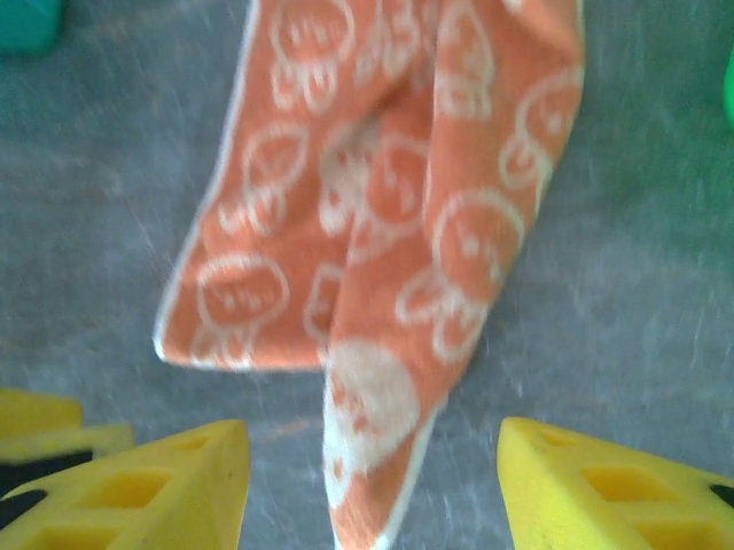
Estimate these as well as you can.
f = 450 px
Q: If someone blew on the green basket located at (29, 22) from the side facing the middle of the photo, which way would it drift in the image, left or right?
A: left
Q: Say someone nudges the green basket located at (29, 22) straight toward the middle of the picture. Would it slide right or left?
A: right
